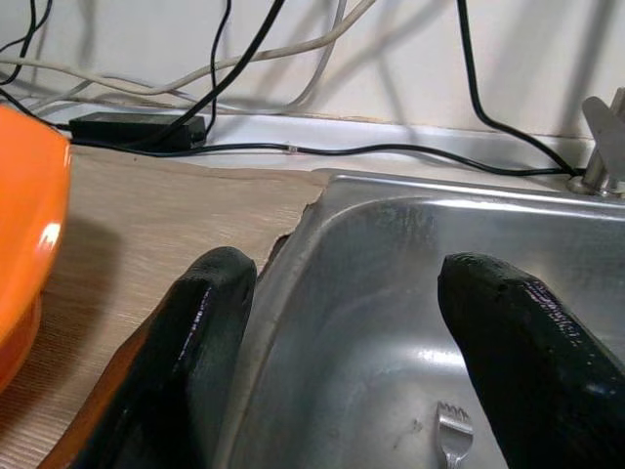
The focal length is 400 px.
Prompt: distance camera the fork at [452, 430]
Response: 32 centimeters

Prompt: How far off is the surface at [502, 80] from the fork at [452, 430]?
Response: 33 centimeters

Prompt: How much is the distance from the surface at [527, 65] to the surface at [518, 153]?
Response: 8 centimeters

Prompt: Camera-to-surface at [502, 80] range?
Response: 39 centimeters

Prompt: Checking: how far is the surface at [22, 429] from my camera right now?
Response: 12 centimeters

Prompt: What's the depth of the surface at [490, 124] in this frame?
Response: 34 centimeters

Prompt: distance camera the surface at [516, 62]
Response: 38 centimeters

